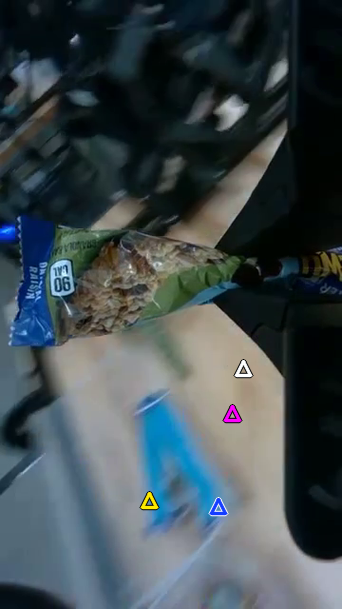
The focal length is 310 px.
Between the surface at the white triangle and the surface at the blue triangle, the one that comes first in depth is the surface at the blue triangle.
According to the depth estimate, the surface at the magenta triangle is 0.323 m from the camera.
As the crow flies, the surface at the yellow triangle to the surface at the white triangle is 0.169 m.
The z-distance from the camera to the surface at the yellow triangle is 0.316 m.
